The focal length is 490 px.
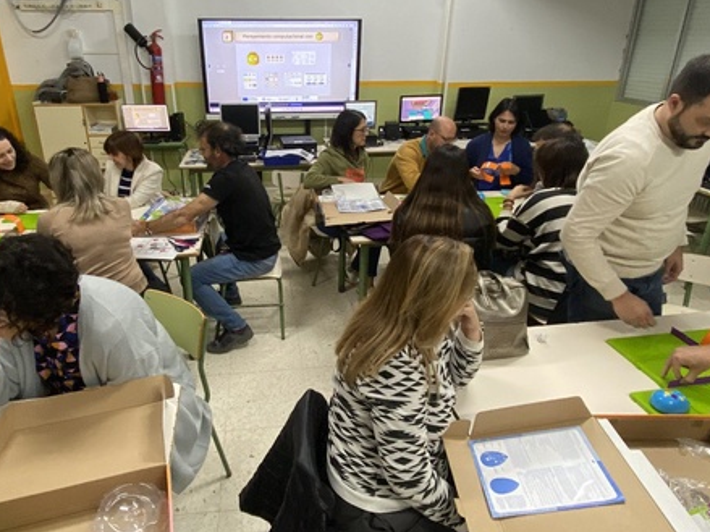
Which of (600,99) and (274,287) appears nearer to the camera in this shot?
(274,287)

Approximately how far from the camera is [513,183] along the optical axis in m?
3.71

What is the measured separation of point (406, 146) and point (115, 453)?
2.96 meters

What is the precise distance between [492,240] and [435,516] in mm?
1514

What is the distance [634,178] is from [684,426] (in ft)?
2.46

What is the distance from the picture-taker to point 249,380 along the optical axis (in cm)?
274

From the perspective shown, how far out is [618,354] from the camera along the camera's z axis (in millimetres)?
1653

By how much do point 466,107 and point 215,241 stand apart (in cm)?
342

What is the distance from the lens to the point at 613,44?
583 centimetres

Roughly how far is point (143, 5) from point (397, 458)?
202 inches

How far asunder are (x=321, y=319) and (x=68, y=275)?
7.20 feet

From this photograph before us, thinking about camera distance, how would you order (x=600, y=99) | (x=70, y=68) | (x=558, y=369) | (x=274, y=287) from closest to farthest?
(x=558, y=369)
(x=274, y=287)
(x=70, y=68)
(x=600, y=99)

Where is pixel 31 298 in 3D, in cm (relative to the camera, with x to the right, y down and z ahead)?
(-85, 8, 120)

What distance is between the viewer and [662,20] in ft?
17.7

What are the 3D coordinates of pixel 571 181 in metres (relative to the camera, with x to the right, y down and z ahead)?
(0.97, -0.40, 2.32)

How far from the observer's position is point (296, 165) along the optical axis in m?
4.49

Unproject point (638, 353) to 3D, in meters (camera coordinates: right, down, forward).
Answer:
(0.87, 0.26, 1.66)

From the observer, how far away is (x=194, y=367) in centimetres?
272

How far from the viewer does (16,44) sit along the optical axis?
4572 mm

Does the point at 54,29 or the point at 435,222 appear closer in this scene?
the point at 435,222

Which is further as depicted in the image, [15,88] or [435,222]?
[15,88]

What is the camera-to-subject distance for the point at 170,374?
152cm

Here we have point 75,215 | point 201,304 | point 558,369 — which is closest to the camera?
point 558,369
